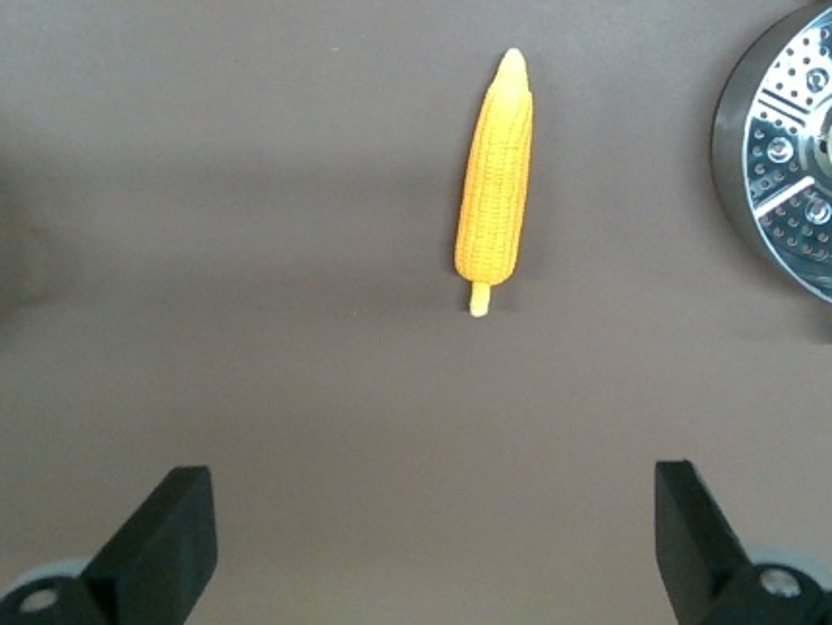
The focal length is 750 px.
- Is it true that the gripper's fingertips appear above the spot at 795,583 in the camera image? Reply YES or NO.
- YES.
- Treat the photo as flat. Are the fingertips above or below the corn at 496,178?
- In the photo, the fingertips are below the corn at 496,178.
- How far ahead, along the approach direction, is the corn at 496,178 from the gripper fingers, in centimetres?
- Around 40.5 centimetres to go.
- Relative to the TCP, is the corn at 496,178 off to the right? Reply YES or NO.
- YES
